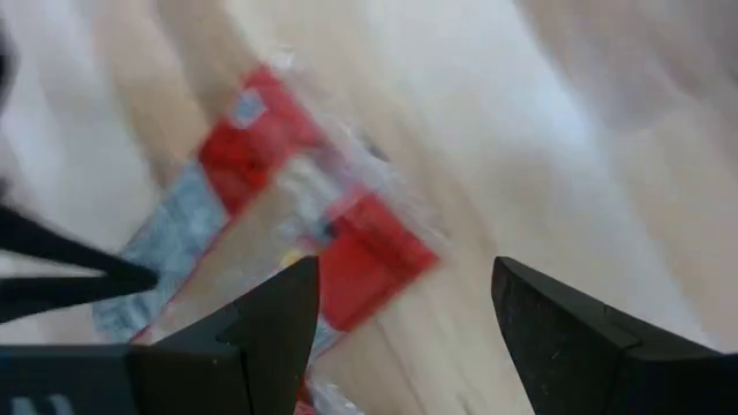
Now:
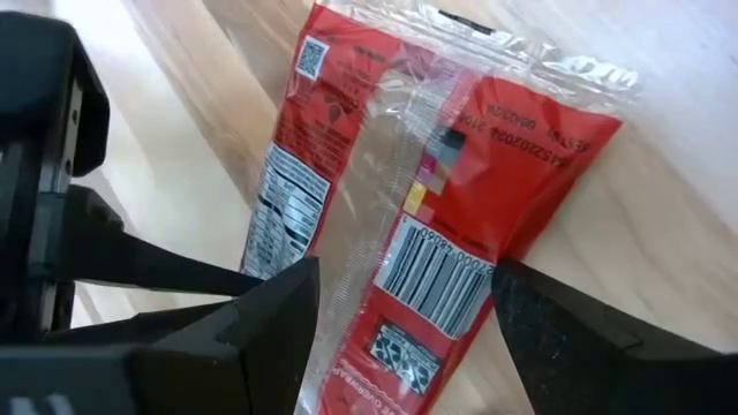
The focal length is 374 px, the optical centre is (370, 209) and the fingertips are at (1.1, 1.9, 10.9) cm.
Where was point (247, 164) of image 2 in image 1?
[165, 158]
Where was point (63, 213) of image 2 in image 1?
out of view
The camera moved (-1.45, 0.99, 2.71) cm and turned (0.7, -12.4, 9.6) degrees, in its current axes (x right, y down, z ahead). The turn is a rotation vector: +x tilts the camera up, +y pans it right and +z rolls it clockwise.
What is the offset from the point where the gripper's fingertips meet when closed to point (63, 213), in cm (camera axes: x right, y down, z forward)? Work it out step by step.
Match in image 1: out of view, so can't triangulate
Estimated depth ≈ 10.8 cm
Right of the camera = (x - centre x) * depth / focal length = (63 - 370) * 10.8 / 374 = -8.9 cm
Down from the camera = (y - centre y) * depth / focal length = (213 - 209) * 10.8 / 374 = 0.1 cm
Offset = (right, down, depth) - fingertips = (-8.9, 0.1, 10.8) - (1.1, 1.9, 10.9) = (-10.0, -1.8, -0.1) cm
Is that point where the fingertips would close? no
